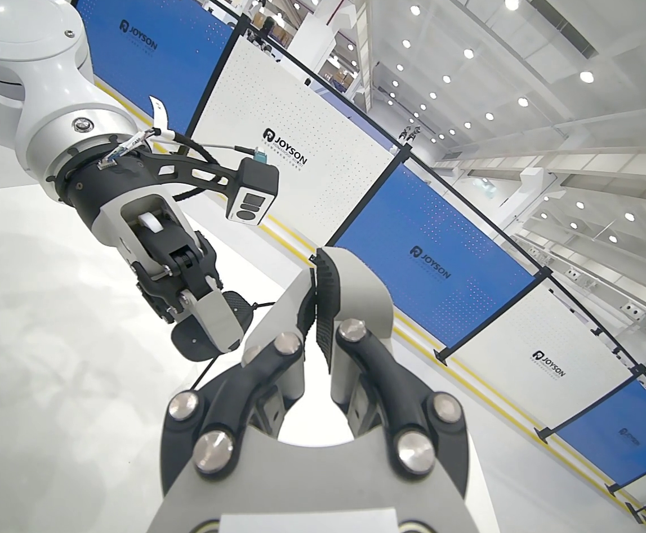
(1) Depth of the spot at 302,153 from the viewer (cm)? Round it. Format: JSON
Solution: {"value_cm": 166}
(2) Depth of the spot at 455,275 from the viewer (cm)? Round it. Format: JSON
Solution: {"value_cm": 175}
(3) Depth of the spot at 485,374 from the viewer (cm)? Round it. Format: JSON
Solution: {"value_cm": 218}
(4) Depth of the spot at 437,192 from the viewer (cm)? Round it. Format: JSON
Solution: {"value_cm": 158}
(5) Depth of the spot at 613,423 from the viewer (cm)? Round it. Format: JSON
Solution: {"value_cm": 228}
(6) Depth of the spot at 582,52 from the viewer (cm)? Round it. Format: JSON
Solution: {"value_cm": 299}
